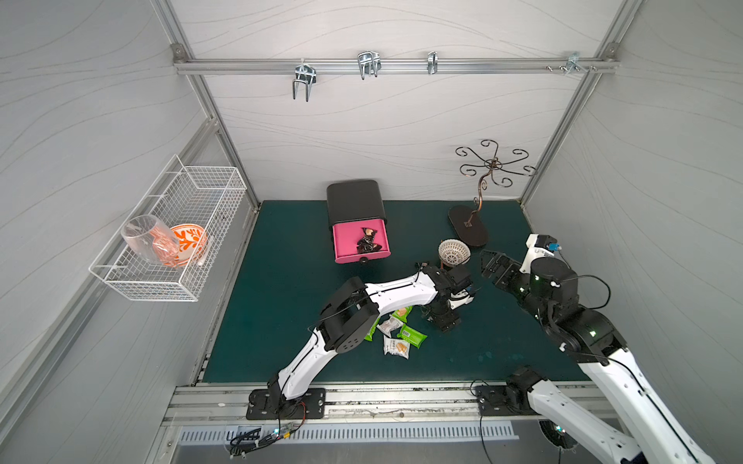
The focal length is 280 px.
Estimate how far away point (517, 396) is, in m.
0.66
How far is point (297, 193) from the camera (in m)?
1.24
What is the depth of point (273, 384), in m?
0.65
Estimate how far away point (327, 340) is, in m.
0.57
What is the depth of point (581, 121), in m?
0.94
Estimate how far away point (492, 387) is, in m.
0.77
